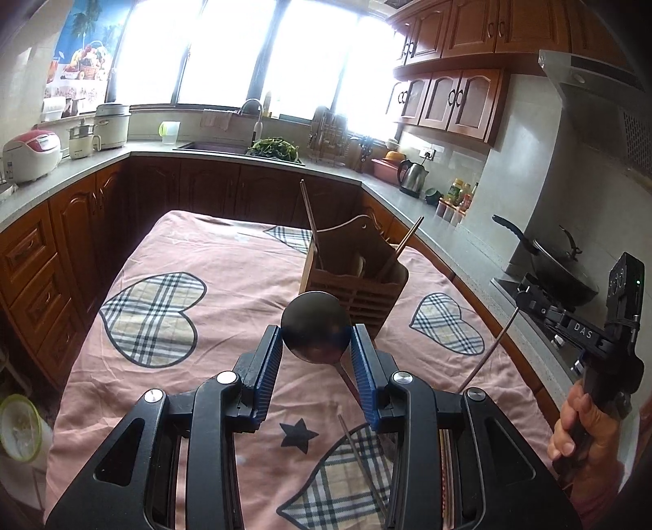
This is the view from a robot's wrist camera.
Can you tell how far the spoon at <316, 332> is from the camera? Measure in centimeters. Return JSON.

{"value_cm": 11.5}

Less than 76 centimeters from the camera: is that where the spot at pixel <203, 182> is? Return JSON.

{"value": false}

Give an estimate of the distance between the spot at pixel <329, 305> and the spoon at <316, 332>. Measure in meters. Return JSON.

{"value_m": 0.015}

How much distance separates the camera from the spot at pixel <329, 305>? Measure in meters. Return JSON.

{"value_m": 0.120}

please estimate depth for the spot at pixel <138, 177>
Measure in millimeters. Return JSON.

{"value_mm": 1165}

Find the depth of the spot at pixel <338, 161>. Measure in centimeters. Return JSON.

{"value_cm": 174.3}

